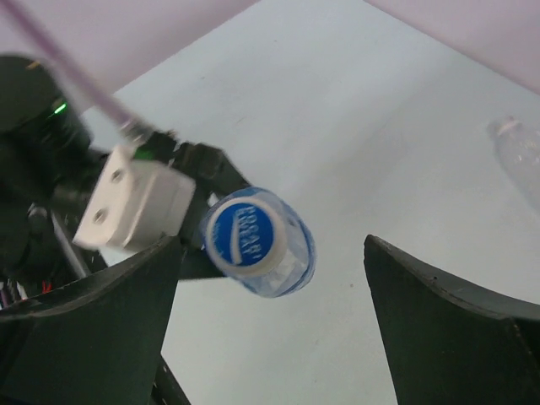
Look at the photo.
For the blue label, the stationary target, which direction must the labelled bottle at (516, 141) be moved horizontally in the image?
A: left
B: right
A
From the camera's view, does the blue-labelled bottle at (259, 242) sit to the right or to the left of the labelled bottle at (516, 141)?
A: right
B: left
B
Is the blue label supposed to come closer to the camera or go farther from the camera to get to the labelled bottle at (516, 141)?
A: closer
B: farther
B
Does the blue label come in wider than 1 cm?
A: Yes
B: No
A
